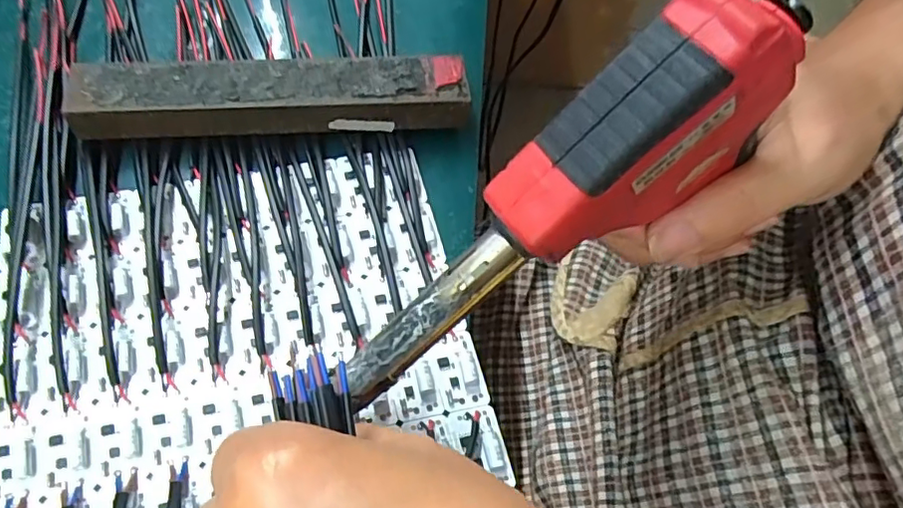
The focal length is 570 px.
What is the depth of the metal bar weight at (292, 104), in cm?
28.2
